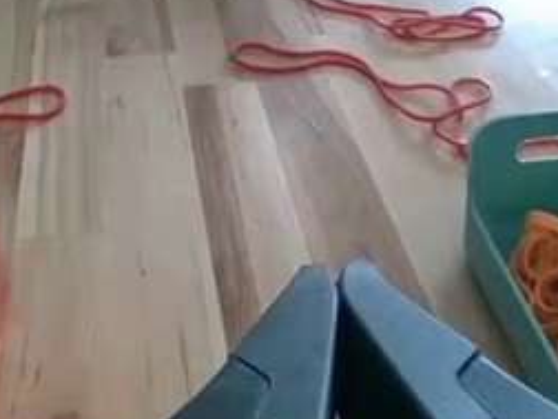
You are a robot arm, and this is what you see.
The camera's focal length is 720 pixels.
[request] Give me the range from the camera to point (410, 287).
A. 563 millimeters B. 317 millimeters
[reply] B. 317 millimeters
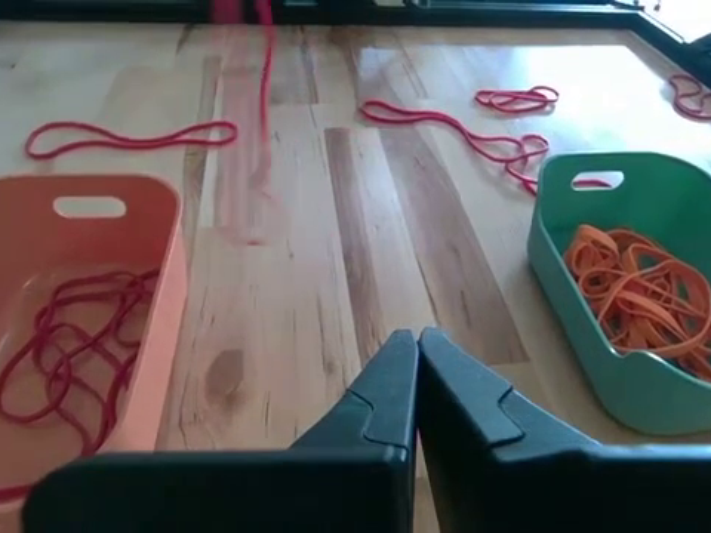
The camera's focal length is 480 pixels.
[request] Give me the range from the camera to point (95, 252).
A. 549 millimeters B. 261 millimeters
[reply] B. 261 millimeters
